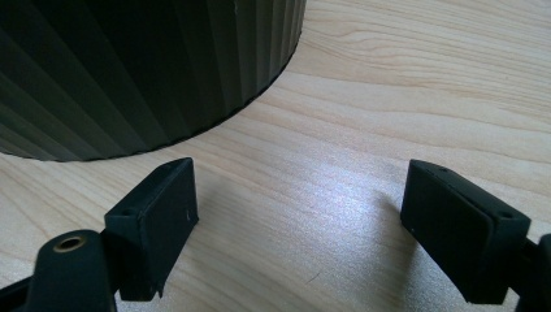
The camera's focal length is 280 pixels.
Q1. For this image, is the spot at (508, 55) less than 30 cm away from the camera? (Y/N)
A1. Y.

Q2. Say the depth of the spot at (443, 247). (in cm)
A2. Estimated at 7.3 cm.

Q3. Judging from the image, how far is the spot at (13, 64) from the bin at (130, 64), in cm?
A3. Around 2.5 cm.

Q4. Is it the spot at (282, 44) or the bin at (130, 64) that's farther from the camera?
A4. It would be the spot at (282, 44).

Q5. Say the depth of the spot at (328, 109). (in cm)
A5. Looks like 12.4 cm.

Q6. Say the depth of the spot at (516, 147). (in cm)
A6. Somewhere near 11.6 cm.

